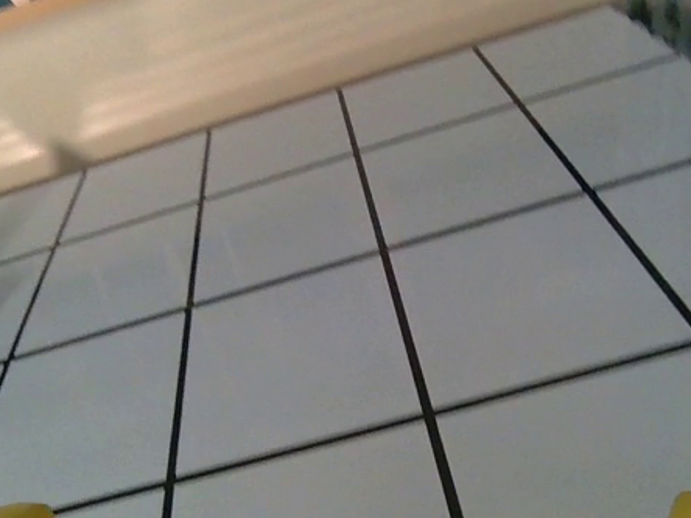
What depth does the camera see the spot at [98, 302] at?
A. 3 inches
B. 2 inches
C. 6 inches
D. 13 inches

D. 13 inches

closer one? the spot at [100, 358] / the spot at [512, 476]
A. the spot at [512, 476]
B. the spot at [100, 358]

A. the spot at [512, 476]

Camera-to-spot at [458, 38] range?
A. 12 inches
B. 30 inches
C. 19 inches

C. 19 inches

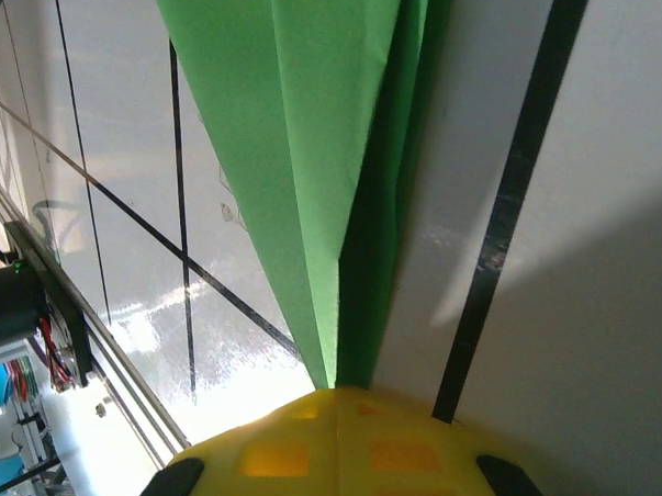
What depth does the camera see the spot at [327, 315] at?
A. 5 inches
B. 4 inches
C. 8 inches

B. 4 inches

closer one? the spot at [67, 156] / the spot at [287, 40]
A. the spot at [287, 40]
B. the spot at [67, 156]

A. the spot at [287, 40]

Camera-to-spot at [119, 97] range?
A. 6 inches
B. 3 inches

A. 6 inches

